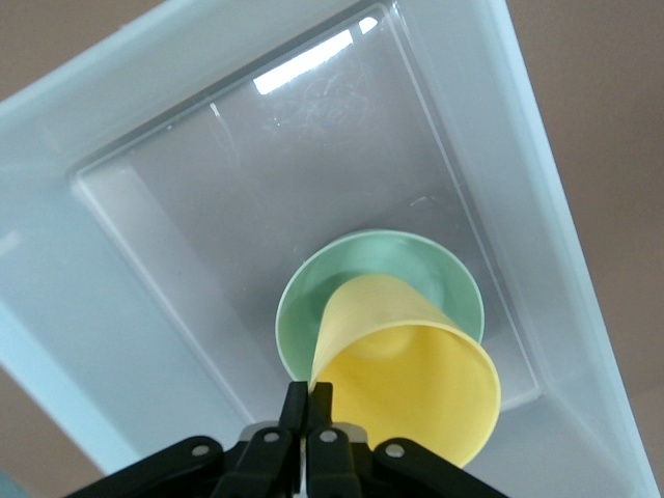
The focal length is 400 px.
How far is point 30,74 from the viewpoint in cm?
22.7

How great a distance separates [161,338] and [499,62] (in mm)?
265

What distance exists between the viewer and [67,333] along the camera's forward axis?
243mm

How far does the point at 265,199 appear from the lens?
0.820 feet

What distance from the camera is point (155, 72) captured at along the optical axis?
0.176 m

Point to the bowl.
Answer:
[389,260]

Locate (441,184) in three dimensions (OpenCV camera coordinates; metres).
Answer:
(0.065, -0.042, 0.245)

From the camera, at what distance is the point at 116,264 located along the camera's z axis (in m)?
0.263

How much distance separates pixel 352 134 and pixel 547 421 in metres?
0.244

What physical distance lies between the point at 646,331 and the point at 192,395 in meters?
0.331

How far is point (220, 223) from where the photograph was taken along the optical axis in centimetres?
25.6

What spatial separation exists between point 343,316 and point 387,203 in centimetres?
9.0

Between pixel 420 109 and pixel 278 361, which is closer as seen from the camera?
pixel 420 109

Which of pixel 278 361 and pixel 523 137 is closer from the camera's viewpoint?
pixel 523 137

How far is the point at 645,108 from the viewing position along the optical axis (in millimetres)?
233

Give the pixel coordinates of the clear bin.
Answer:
(105, 311)

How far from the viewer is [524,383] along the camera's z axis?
0.299 meters

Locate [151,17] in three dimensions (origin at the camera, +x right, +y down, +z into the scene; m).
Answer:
(-0.063, -0.081, 0.137)

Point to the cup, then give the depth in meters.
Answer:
(415, 379), 0.226 meters

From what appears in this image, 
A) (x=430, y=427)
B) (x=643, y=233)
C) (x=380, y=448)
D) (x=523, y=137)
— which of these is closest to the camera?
(x=380, y=448)
